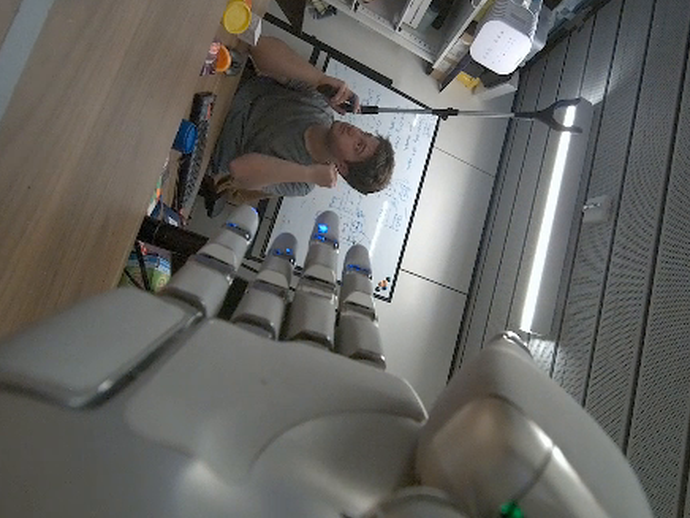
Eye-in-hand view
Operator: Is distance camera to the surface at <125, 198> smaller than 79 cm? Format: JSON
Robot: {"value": true}
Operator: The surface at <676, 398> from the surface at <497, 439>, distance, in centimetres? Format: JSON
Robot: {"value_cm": 152.5}
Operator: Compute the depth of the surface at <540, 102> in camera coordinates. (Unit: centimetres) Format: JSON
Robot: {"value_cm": 217.1}
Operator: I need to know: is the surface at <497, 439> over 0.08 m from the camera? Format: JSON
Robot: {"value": false}
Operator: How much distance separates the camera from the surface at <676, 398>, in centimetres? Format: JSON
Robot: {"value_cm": 104.9}
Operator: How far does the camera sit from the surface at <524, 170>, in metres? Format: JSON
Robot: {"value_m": 2.118}
